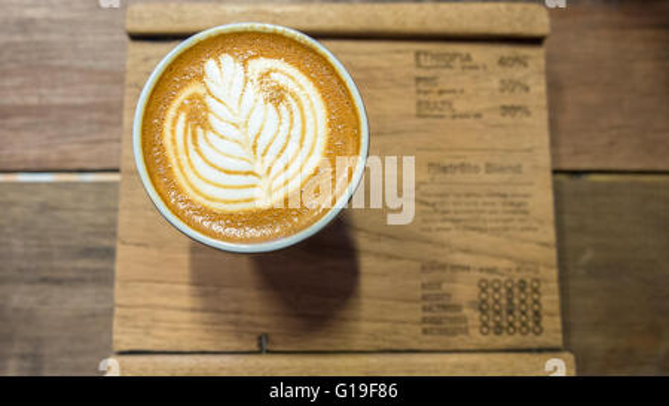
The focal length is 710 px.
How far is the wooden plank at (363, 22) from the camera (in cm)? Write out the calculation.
Edge pixels: (124, 19), (550, 19)
Actual size ≈ 19.4 cm
Size in the image = 550 - 124 = 426 px
Distance from the camera = focal length · actual size / size in the image = 710 · 19.4 / 426 = 32.3 cm
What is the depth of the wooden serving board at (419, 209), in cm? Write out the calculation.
Edge pixels: (120, 175), (553, 178)
Actual size ≈ 19.3 cm
Size in the image = √((553 - 120)² + (178 - 175)²) = 433 px
Distance from the camera = focal length · actual size / size in the image = 710 · 19.3 / 433 = 31.6 cm
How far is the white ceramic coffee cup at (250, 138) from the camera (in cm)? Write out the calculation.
Edge pixels: (132, 138), (369, 138)
Actual size ≈ 9.1 cm
Size in the image = 369 - 132 = 237 px
Distance from the camera = focal length · actual size / size in the image = 710 · 9.1 / 237 = 27.3 cm
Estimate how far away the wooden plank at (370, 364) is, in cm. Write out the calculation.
Edge pixels: (108, 364), (574, 364)
Actual size ≈ 20.2 cm
Size in the image = 574 - 108 = 466 px
Distance from the camera = focal length · actual size / size in the image = 710 · 20.2 / 466 = 30.8 cm
